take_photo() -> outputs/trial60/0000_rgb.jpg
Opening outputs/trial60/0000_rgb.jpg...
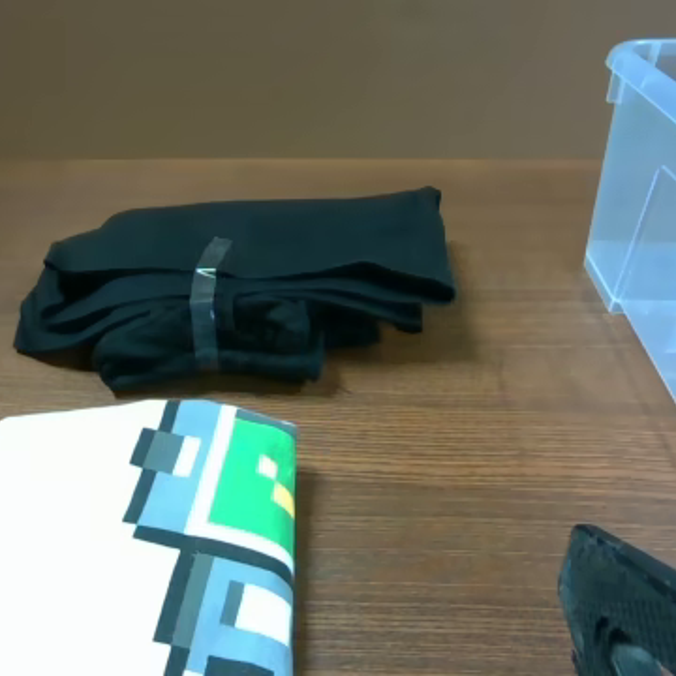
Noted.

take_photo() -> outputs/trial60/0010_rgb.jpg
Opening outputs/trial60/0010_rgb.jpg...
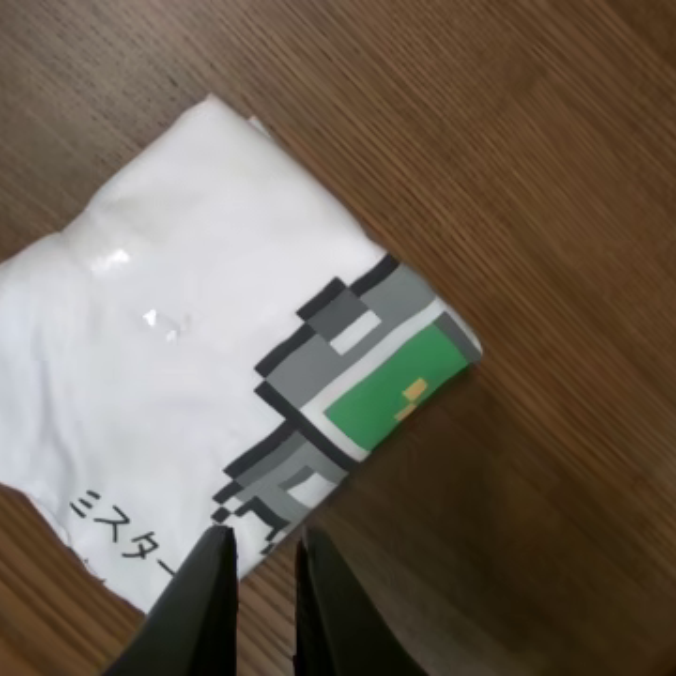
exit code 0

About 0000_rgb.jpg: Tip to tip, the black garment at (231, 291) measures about 25.7 centimetres.
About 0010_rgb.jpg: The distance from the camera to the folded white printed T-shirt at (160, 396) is 22.3 centimetres.
